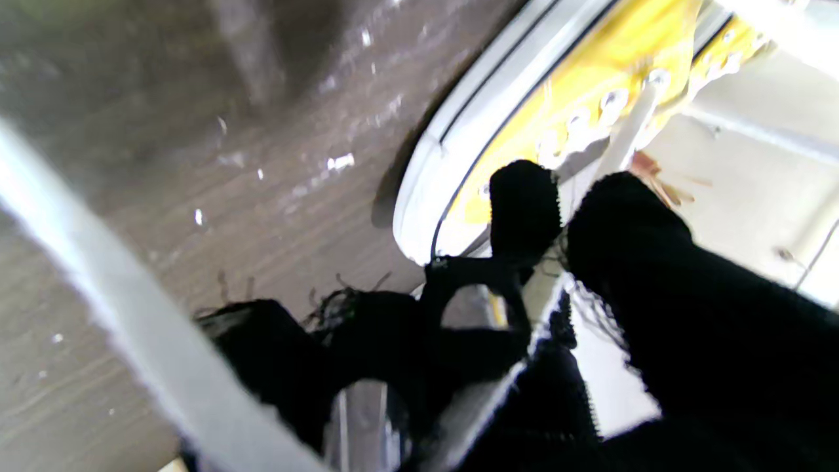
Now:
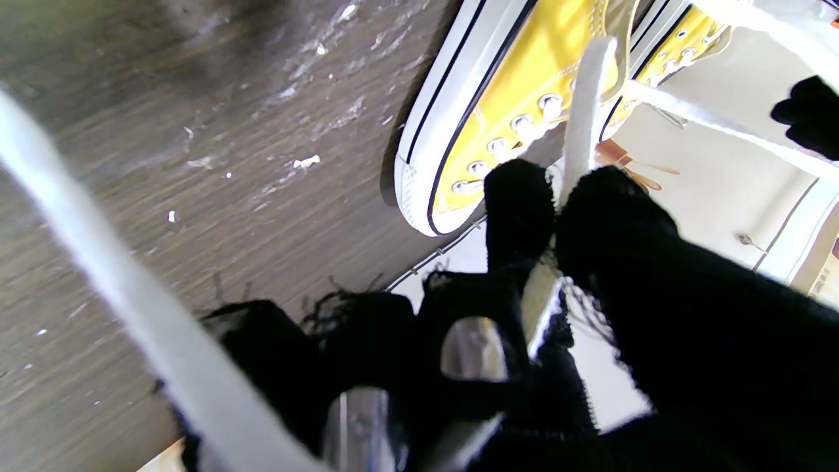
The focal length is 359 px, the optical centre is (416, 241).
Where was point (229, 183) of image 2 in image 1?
[260, 183]
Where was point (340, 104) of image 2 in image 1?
[380, 100]
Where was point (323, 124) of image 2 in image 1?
[361, 121]
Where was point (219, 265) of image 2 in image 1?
[244, 269]
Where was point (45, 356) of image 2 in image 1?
[60, 363]
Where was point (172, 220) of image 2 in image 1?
[198, 221]
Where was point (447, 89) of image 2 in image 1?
[494, 86]
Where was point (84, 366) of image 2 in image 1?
[100, 373]
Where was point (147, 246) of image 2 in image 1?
[171, 248]
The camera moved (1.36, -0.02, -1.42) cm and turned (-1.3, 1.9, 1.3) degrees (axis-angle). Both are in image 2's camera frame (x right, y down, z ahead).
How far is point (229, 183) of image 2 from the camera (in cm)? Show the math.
Match in image 1: (260, 183)
Lens distortion: small
With the camera's turn undone = (260, 183) rotated by (1.3, -1.9, -1.3) degrees = (244, 177)
Disparity in x = 244 - 229 = 15 px
Pixels from centre = 244 - 416 = -172 px
Depth = (focal length · move right - pixels from centre · move ahead) / disparity = (359 · 1.36 - (-172) · (-1.42)) / 15 = (488.24 - 244.24) / 15 = 244 / 15 = 16.3 cm
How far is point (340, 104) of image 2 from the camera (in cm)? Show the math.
Match in image 1: (380, 100)
Lens distortion: small
With the camera's turn undone = (380, 100) rotated by (1.3, -1.9, -1.3) degrees = (364, 91)
Disparity in x = 364 - 340 = 24 px
Pixels from centre = 364 - 416 = -52 px
Depth = (focal length · move right - pixels from centre · move ahead) / disparity = (359 · 1.36 - (-52) · (-1.42)) / 24 = (488.24 - 73.84) / 24 = 414.4 / 24 = 17.3 cm
